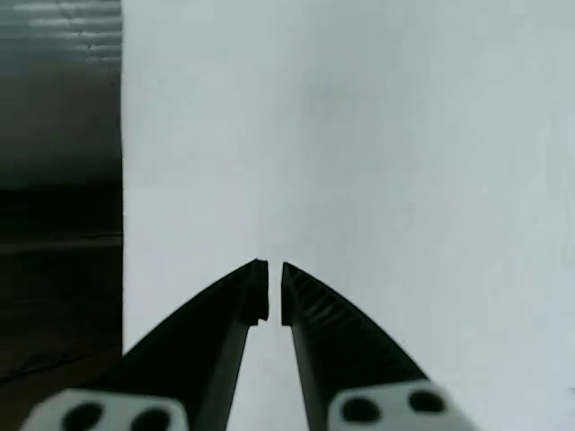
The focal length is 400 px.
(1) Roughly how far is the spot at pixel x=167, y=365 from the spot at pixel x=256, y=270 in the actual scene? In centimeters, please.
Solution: about 5.0 cm
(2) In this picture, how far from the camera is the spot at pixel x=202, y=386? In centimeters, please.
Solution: about 8.2 cm
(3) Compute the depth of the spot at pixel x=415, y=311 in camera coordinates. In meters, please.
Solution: about 0.259 m
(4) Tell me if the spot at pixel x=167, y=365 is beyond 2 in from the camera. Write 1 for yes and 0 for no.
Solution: 1
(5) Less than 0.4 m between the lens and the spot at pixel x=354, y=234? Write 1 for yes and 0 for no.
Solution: 1
